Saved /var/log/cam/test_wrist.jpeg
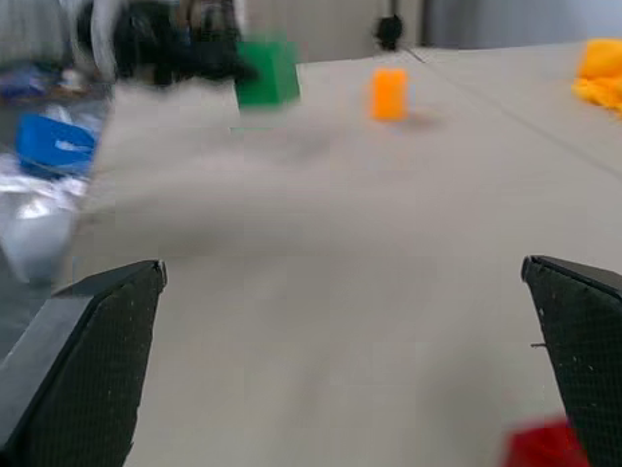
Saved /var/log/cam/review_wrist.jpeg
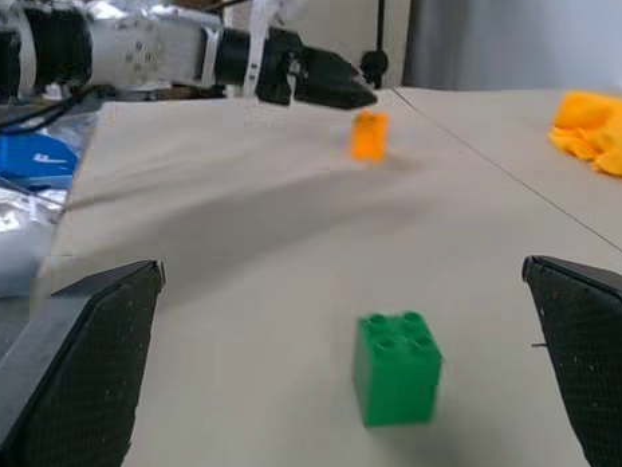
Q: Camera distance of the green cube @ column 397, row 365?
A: The green cube @ column 397, row 365 sits 8.7 inches from the camera.
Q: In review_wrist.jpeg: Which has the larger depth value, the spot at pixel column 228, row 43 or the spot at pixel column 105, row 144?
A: Looking at the spot at pixel column 228, row 43 and the spot at pixel column 105, row 144, the one further back is the spot at pixel column 105, row 144.
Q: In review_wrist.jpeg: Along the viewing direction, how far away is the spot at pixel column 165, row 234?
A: Measured from the camera, the spot at pixel column 165, row 234 is 15.3 inches away.
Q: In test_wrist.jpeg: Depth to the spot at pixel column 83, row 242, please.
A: The spot at pixel column 83, row 242 appears at a camera distance of 13.7 inches.
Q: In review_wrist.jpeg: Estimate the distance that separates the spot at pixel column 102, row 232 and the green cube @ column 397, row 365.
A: The 3D distance between the spot at pixel column 102, row 232 and the green cube @ column 397, row 365 comes to 10.2 inches.
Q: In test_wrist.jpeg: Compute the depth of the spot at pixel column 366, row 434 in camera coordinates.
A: The depth of the spot at pixel column 366, row 434 is 8.1 inches.
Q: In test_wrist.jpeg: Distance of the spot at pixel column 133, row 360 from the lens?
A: The spot at pixel column 133, row 360 lies at roughly 3.3 inches from the camera.
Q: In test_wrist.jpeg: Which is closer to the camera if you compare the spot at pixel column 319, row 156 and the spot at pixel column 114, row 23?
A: Looking at the spot at pixel column 319, row 156 and the spot at pixel column 114, row 23, what sits nearer the lens is the spot at pixel column 114, row 23.
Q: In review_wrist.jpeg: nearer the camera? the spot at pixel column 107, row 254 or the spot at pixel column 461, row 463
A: Of the spot at pixel column 107, row 254 and the spot at pixel column 461, row 463, the shallower in depth is the spot at pixel column 461, row 463.
